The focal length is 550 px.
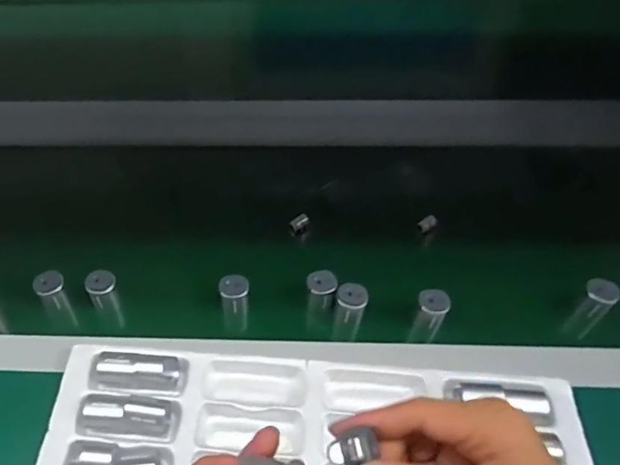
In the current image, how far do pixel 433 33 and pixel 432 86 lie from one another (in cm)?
21.0

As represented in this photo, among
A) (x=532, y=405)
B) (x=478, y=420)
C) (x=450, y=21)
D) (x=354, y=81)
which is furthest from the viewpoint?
(x=354, y=81)

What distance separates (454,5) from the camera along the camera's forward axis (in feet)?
5.973

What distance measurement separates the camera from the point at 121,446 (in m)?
0.432

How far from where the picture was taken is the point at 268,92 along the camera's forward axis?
244.3 cm

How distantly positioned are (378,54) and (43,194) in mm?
1613

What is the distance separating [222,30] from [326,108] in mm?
1600

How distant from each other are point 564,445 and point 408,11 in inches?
67.00

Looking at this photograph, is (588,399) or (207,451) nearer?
(207,451)

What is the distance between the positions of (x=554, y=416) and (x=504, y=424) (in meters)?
0.246

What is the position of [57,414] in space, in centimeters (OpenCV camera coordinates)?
(-22.4, 16.0, 44.2)

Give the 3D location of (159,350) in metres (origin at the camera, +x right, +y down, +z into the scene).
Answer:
(-0.142, 0.110, 0.488)

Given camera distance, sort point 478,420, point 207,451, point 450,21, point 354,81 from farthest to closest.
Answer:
point 354,81 → point 450,21 → point 207,451 → point 478,420

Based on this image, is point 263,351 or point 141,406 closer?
point 141,406

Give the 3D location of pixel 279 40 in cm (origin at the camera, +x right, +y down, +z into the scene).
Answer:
(-13.5, -74.5, 226.8)

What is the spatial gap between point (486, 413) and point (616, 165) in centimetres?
46.3

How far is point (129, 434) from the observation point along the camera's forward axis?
0.441 m

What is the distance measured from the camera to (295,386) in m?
0.492

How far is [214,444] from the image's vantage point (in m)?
0.449

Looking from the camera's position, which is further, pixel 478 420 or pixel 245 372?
pixel 245 372

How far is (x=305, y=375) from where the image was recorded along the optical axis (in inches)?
19.28

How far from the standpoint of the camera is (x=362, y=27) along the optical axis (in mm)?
2067

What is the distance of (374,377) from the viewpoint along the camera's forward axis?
50.1 centimetres
